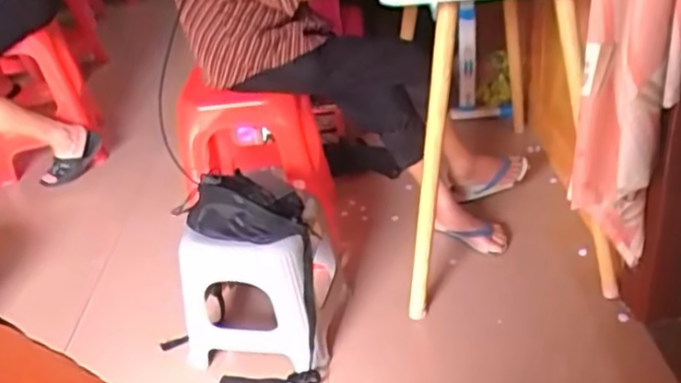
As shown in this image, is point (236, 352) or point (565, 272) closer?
point (236, 352)

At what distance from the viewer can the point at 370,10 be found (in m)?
2.029

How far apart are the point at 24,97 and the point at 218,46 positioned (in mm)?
1225

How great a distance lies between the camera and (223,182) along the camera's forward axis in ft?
4.606

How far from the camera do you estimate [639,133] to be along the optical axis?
1162 millimetres

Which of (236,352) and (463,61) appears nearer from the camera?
(236,352)

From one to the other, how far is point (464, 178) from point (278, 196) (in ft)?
2.307

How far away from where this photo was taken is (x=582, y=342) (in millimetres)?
1496

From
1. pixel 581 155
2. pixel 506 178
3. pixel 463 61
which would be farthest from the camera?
pixel 463 61

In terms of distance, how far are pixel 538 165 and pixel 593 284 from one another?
26.15 inches

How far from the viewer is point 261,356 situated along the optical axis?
1.405 m

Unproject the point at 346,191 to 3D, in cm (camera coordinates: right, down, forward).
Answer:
(1.9, 0.1, 212.1)

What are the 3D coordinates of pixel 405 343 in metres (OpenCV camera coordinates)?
(0.159, 0.375, 1.618)

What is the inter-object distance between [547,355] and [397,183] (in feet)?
2.642

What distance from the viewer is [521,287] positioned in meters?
1.686

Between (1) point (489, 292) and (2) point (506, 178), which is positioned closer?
(1) point (489, 292)

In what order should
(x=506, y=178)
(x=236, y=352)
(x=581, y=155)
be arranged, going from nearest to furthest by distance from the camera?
(x=581, y=155) → (x=236, y=352) → (x=506, y=178)

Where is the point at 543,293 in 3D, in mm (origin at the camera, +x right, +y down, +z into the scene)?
(514, 260, 1644)

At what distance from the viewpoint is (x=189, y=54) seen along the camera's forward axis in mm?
1525

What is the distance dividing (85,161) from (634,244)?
5.695 feet

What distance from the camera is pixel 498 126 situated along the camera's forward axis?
234.5cm

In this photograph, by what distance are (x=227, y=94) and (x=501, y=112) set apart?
1.183m

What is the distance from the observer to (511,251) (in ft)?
5.763
